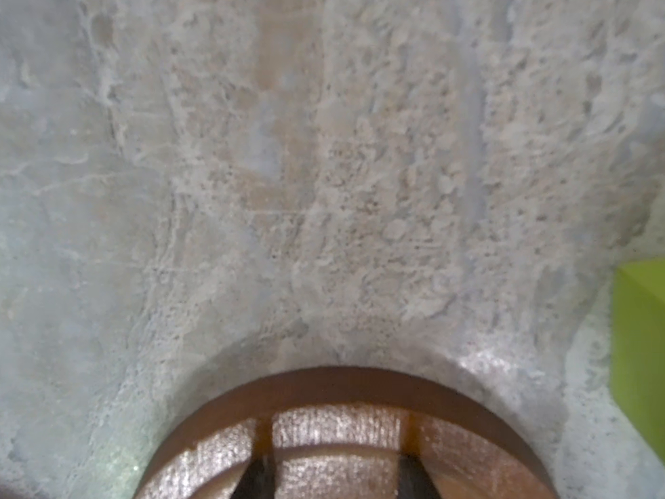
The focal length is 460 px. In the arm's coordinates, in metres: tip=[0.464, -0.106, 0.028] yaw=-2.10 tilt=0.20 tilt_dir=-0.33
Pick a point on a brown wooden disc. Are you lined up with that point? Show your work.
Brown wooden disc: pixel (337, 419)
Where the gripper would land: (331, 475)
Offset right in the picture ≈ 0.001 m
Offset up in the picture ≈ 0.014 m
Picture right, in the arm's axes = (cos(yaw), sin(yaw)) = (cos(-2.10), sin(-2.10)) = (-0.505, -0.863)
Picture up, in the arm's axes = (-sin(yaw), cos(yaw)) = (0.863, -0.505)
Move = offset right * picture right + offset up * picture up = 0.001 * (-0.505, -0.863) + 0.014 * (0.863, -0.505) = (0.012, -0.008) m
Goal = tip + move = (0.464, -0.106) + (0.012, -0.008) = (0.476, -0.114) m
Length of the move = sqrt(0.012^2 + (-0.008)^2) = 0.014 m
Lined up (within 0.02 m)? 0.014 < 0.02, so yes
